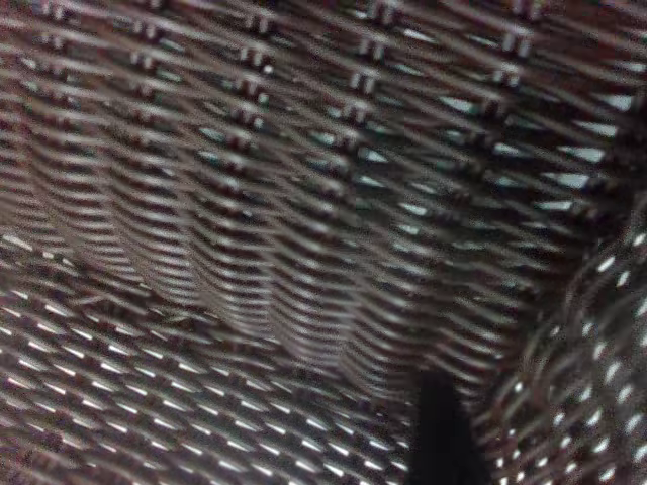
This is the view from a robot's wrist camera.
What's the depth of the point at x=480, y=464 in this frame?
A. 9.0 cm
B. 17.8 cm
A
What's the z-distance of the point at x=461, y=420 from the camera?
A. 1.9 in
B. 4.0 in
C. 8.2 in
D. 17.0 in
B
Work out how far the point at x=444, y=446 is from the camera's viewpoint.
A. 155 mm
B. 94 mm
B
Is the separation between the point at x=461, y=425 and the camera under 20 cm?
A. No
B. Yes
B
